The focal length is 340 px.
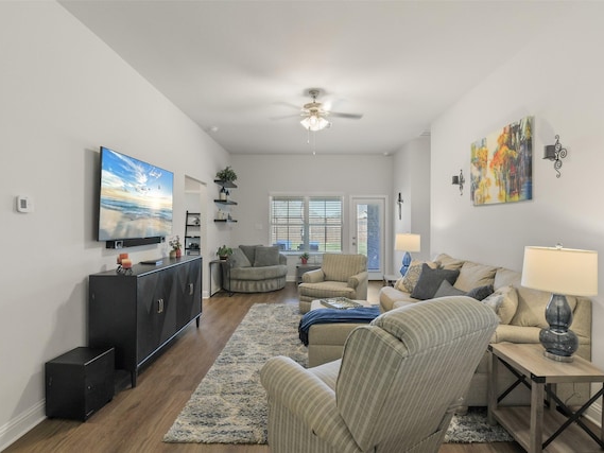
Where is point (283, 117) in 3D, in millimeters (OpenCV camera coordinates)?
(-254, -1558, 4862)

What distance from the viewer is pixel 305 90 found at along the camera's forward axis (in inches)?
153

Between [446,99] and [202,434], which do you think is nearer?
[202,434]

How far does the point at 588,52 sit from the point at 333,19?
177 cm

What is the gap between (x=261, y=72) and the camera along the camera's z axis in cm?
344

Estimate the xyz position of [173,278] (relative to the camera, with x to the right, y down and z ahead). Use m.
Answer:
(-1.33, 0.54, 3.55)

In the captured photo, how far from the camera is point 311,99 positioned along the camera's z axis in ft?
13.5

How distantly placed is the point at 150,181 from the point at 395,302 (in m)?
2.91

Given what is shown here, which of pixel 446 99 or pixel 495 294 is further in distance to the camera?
pixel 446 99

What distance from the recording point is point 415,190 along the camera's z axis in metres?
6.38

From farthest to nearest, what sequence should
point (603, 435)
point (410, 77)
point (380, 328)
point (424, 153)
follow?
point (424, 153)
point (410, 77)
point (603, 435)
point (380, 328)

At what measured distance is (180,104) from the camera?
4456 millimetres

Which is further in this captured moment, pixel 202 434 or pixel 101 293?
pixel 101 293

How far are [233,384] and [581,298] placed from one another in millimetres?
2639

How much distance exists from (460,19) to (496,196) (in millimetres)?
1702

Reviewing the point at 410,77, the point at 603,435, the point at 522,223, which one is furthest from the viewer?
the point at 410,77

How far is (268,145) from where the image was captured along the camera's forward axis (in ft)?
22.3

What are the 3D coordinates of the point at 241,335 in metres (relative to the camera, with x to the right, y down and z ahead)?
(-0.71, 1.28, 4.01)

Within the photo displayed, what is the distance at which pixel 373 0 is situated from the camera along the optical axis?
2348 millimetres

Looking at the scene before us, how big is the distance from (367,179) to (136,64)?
17.7 ft

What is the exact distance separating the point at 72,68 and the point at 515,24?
134 inches

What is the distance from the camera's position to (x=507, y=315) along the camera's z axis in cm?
245

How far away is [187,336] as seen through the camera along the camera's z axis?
13.3 feet
